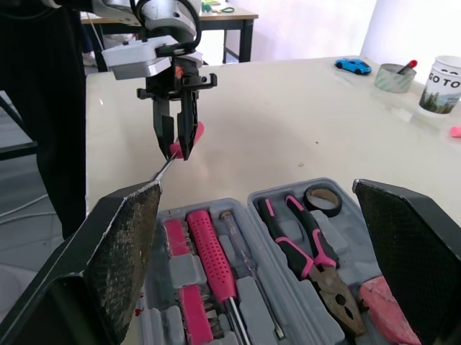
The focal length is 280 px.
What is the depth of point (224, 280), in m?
0.24
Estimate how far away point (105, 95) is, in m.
0.57
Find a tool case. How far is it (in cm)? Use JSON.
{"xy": [306, 323], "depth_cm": 21.8}
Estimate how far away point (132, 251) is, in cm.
7.3
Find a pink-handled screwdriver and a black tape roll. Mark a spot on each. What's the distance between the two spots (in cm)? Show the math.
Pink-handled screwdriver: pixel (212, 255), depth ≈ 26.0 cm
Black tape roll: pixel (320, 190), depth ≈ 33.9 cm
Gap in the image plane ≈ 13.9 cm
Depth gap = 33.9 - 26.0 = 7.9 cm
Total distance = sqrt(gap in the image plane^2 + depth gap^2) = sqrt(13.9^2 + 7.9^2) = 16.0 cm
